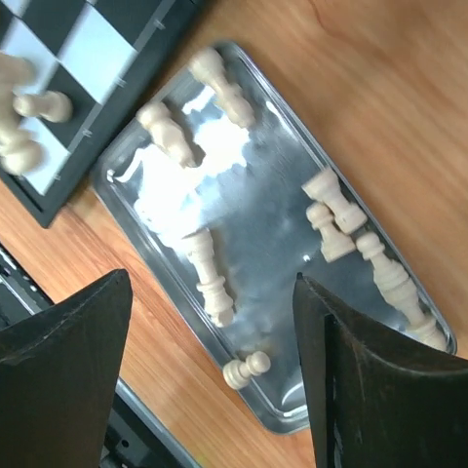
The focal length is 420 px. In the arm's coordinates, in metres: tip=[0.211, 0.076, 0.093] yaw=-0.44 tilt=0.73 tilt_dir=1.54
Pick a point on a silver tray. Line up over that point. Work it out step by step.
Silver tray: pixel (238, 197)
Going straight down, the gripper lands at: (270, 231)
Offset right in the image ≈ -0.018 m
Offset up in the image ≈ 0.018 m
Image right, in the arm's axes = (cos(yaw), sin(yaw)) = (cos(-0.44), sin(-0.44)) = (0.905, -0.426)
Image up, in the arm's axes = (-sin(yaw), cos(yaw)) = (0.426, 0.905)
Move = offset right * image right + offset up * image up = -0.018 * (0.905, -0.426) + 0.018 * (0.426, 0.905) = (-0.009, 0.024) m
New position = tip + move = (0.211, 0.076) + (-0.009, 0.024) = (0.202, 0.100) m
Distance to move = sqrt((-0.009)^2 + 0.024^2) = 0.026 m
Already lined up (within 0.02 m)? 0.026 >= 0.02, so no
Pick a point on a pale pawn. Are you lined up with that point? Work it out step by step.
Pale pawn: pixel (321, 187)
Going straight down, the gripper lands at: (270, 231)
Offset right in the image ≈ 0.028 m
Offset up in the image ≈ 0.027 m
Image right, in the arm's axes = (cos(yaw), sin(yaw)) = (cos(-0.44), sin(-0.44)) = (0.905, -0.426)
Image up, in the arm's axes = (-sin(yaw), cos(yaw)) = (0.426, 0.905)
Move = offset right * image right + offset up * image up = 0.028 * (0.905, -0.426) + 0.027 * (0.426, 0.905) = (0.037, 0.013) m
New position = tip + move = (0.211, 0.076) + (0.037, 0.013) = (0.248, 0.089) m
Distance to move = sqrt(0.037^2 + 0.013^2) = 0.039 m
Lined up (within 0.02 m)? 0.039 >= 0.02, so no
